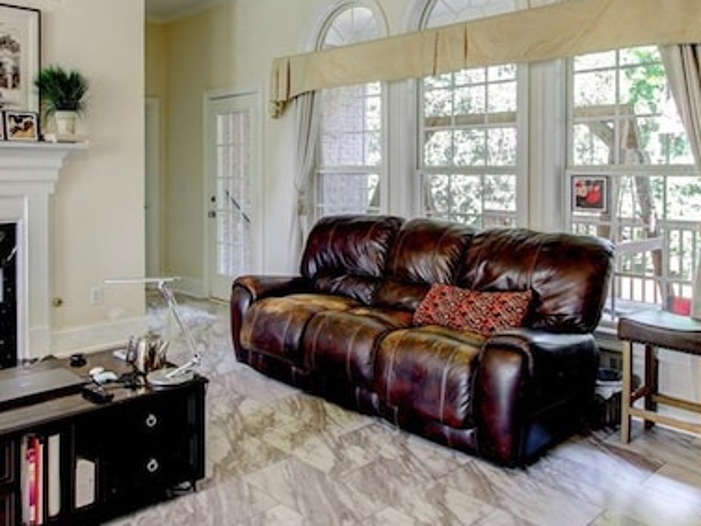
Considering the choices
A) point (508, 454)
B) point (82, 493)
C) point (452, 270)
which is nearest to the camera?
point (82, 493)

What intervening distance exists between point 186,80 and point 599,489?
17.9 ft

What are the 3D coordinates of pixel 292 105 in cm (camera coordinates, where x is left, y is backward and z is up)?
(49, -545, 135)

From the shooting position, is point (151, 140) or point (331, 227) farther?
point (151, 140)

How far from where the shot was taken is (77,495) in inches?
91.0

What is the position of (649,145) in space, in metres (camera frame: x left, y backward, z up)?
(-1.62, -3.58, 0.64)

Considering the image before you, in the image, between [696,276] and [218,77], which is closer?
[696,276]

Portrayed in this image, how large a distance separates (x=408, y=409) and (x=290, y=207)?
109 inches

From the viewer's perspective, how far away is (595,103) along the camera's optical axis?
3767 mm

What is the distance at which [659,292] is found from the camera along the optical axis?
3.66 metres

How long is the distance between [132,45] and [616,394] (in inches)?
161

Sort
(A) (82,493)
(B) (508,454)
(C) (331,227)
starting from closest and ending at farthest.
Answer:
(A) (82,493) < (B) (508,454) < (C) (331,227)

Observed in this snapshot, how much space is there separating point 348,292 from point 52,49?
2.69 m

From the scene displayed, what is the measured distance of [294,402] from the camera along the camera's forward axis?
3760 mm

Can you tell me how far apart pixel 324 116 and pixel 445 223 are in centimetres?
175

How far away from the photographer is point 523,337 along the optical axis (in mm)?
2928

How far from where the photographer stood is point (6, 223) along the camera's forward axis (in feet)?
14.1

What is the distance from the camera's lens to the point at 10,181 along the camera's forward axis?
424 centimetres

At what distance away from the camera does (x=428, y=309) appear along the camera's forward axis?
363cm

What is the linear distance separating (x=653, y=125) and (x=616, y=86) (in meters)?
0.31

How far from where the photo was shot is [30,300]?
14.5 feet

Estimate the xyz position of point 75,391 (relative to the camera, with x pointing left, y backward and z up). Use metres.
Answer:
(1.03, -2.45, -0.48)

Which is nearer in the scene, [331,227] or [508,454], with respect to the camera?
[508,454]
